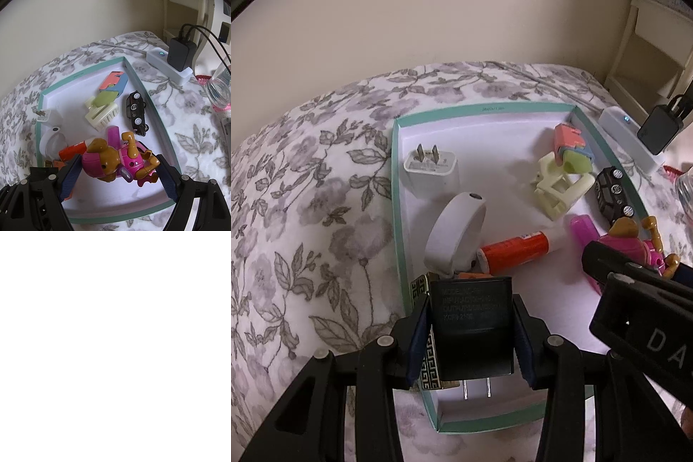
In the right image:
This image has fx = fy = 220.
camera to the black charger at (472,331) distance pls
About 0.096 meters.

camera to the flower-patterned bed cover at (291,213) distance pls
About 0.211 meters.

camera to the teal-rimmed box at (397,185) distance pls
About 0.187 meters.

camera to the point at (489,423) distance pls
About 0.105 meters.

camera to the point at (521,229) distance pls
About 0.186 meters.

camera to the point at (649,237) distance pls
About 0.111 meters.

